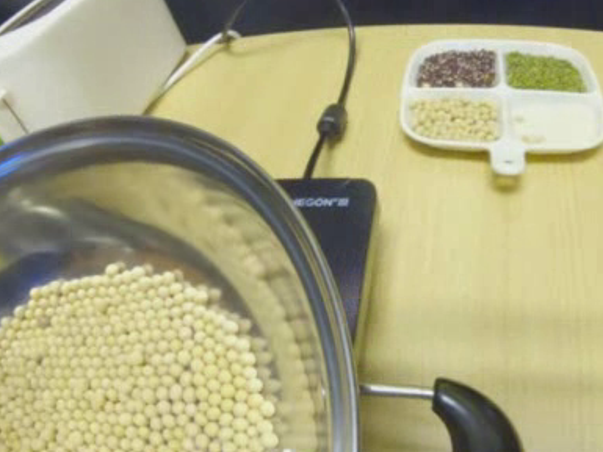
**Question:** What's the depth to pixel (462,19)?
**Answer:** About 21.2 in

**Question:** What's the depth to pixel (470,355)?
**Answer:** About 9.6 in

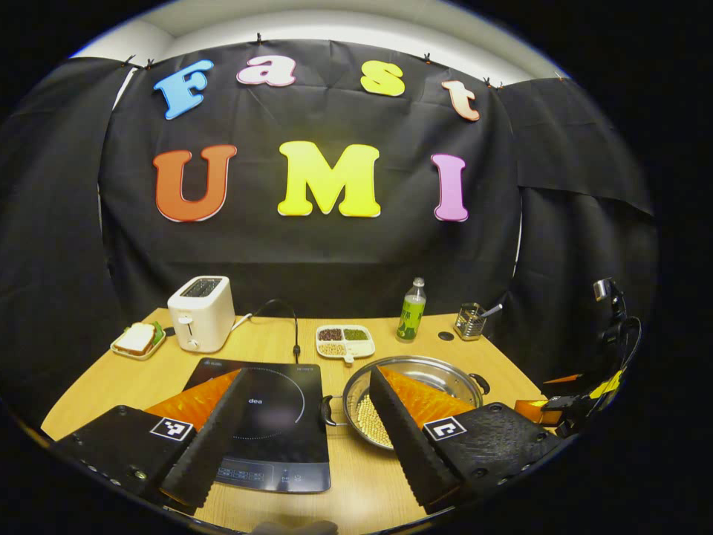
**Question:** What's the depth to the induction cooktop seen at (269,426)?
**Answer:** About 10.6 in

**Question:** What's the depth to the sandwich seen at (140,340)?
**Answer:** About 14.7 in

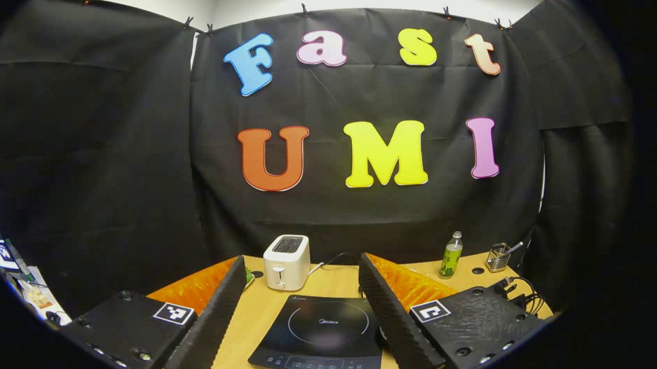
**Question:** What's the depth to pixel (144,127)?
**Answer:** About 24.9 in

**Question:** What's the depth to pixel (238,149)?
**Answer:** About 35.3 in

